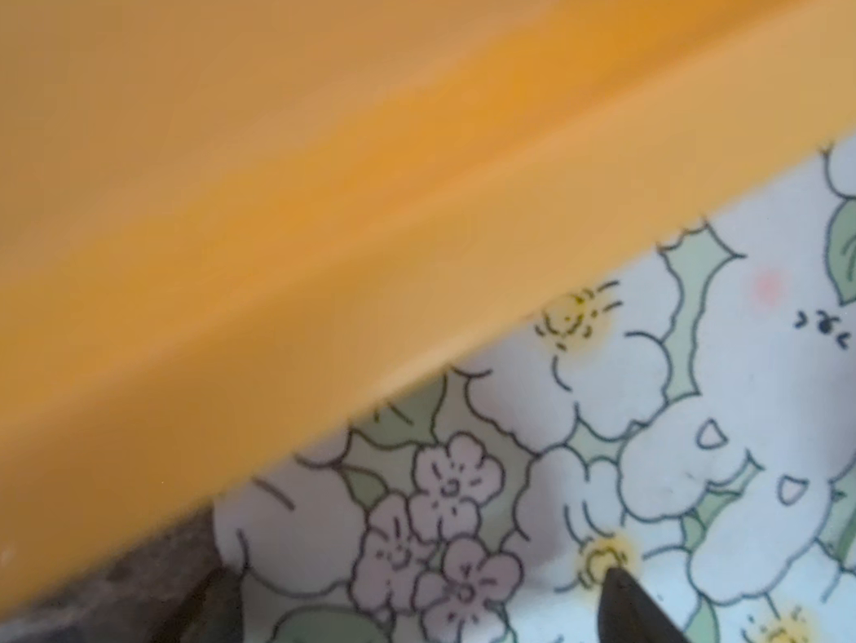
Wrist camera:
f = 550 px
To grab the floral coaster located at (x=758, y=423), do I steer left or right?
Right

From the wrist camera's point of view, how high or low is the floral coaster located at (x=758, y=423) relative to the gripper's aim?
Up: 1.3 cm

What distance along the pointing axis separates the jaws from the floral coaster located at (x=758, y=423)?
2.6 cm

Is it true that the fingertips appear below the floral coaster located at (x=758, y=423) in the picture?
Yes

